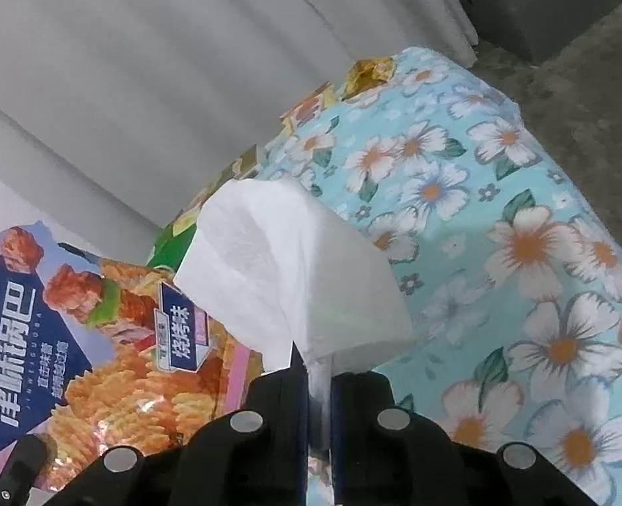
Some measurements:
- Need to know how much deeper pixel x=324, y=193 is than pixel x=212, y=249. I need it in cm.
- Roughly 26.6 cm.
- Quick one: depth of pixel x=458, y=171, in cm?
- Roughly 30.3 cm.
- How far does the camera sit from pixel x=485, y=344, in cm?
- Roughly 21.6 cm.
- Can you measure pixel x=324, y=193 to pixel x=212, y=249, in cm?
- Roughly 27.6 cm.
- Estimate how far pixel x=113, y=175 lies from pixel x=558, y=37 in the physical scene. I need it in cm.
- Roughly 143.7 cm.
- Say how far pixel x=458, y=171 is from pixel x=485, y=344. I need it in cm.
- Roughly 14.7 cm.
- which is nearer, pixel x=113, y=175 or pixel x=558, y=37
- Pixel x=558, y=37.
